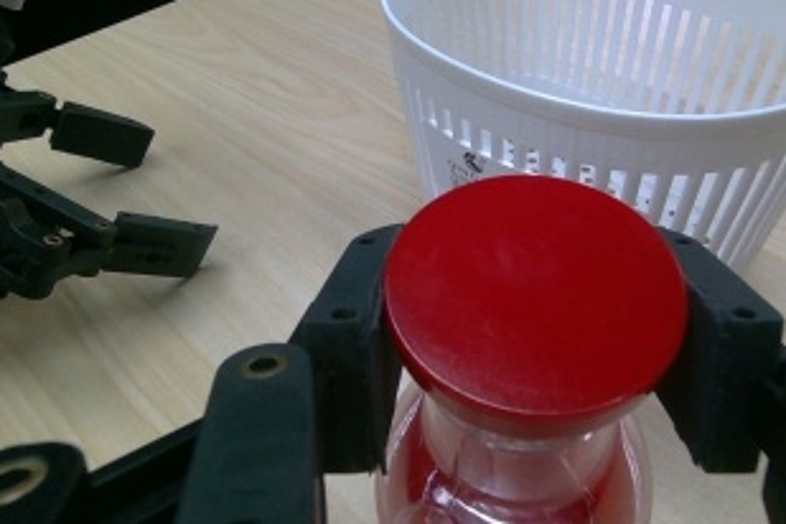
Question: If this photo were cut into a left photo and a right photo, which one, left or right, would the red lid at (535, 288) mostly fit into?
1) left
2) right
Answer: 2

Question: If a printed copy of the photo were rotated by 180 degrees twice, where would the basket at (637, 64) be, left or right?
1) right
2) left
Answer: 1

